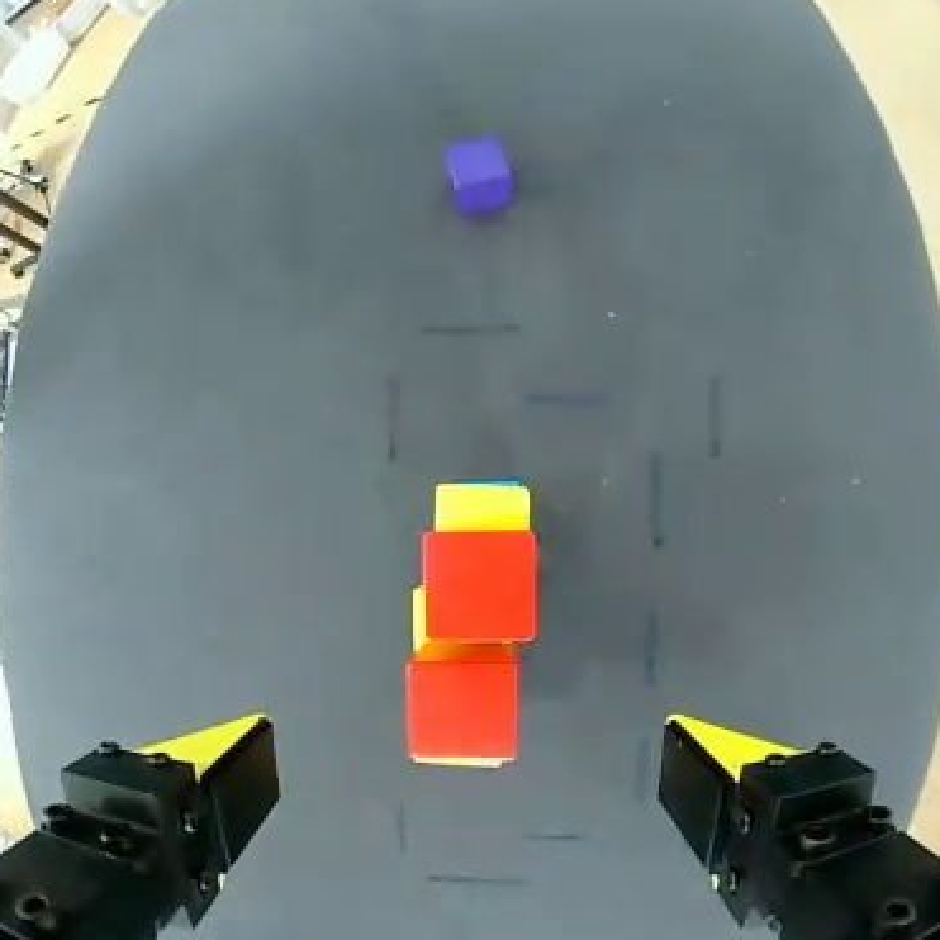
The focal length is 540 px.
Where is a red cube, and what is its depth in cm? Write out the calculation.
Location: (480, 573)
Endpoints: (426, 586), (535, 586)
Span in the image = 535 − 426 = 109 px
True span ≈ 2.9 cm
Distance from the camera = focal length × true span ÷ span in the image = 540 × 2.9 ÷ 109 = 14.4 cm
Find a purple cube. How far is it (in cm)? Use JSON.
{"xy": [480, 173], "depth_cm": 22.8}
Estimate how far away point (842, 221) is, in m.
0.240
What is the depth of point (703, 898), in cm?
25.5
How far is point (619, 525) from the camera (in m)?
0.257
